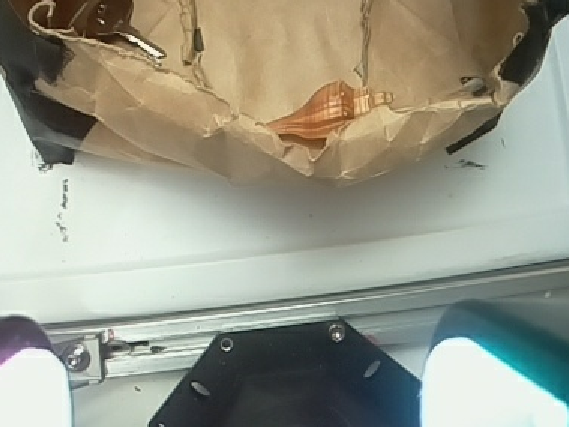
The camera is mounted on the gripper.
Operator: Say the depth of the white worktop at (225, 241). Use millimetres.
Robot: About 288 millimetres from the camera.
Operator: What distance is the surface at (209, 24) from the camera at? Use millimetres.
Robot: Around 287 millimetres.
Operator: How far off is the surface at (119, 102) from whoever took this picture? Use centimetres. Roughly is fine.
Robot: 17 centimetres, roughly.
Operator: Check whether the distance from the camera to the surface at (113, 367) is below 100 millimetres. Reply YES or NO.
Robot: NO
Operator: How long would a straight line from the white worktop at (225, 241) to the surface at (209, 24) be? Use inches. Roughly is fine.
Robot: Close to 5 inches.
